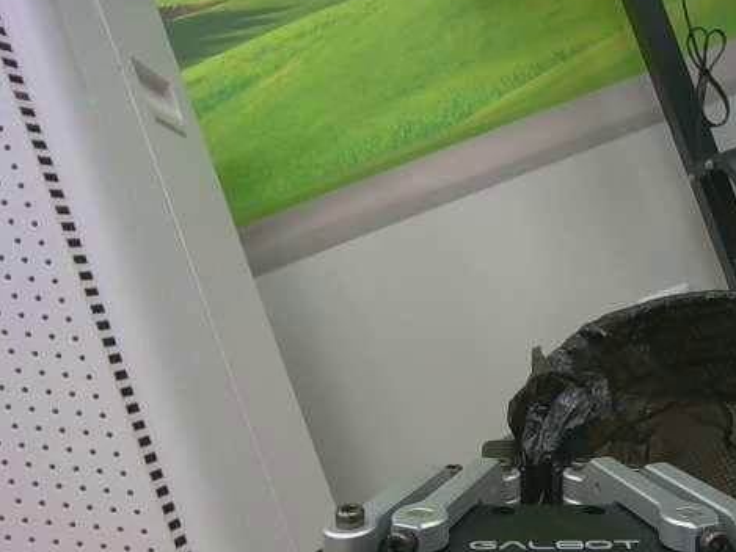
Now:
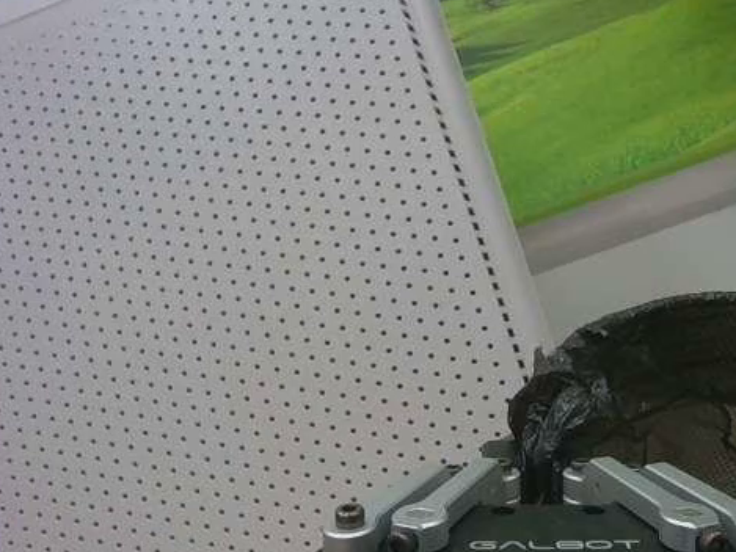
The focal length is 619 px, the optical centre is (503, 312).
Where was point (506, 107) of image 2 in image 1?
[273, 77]
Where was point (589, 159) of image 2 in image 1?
[361, 133]
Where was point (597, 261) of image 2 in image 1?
[371, 240]
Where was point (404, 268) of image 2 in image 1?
out of view
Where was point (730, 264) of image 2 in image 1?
[505, 241]
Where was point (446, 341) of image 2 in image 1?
[40, 354]
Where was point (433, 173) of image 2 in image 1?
[19, 169]
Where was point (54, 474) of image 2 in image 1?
out of view
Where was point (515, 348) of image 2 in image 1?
[119, 359]
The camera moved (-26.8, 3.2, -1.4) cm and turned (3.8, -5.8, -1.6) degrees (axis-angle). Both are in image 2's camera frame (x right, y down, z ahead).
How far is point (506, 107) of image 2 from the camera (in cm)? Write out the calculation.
Match in image 1: (273, 77)
Lens distortion: small
With the camera's turn undone = (273, 77) rotated by (-3.8, 5.8, 1.6) degrees = (352, 124)
Parallax in x = 352 - 506 = -154 px
Pixels from centre = 352 - 503 = -151 px
Depth = (focal length * move right - pixels from centre * move ahead) / parallax = (619 * (-26.8) - (-151) * (-1.4)) / (-154) = (-16589.2 - 211.4) / (-154) = -16800.6 / (-154) = 109.1 cm
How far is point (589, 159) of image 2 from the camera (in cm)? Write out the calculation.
Match in image 1: (361, 133)
Lens distortion: small
With the camera's turn undone = (361, 133) rotated by (-3.8, 5.8, 1.6) degrees = (432, 177)
Parallax in x = 432 - 589 = -157 px
Pixels from centre = 432 - 503 = -71 px
Depth = (focal length * move right - pixels from centre * move ahead) / parallax = (619 * (-26.8) - (-71) * (-1.4)) / (-157) = (-16589.2 - 99.4) / (-157) = -16688.6 / (-157) = 106.3 cm
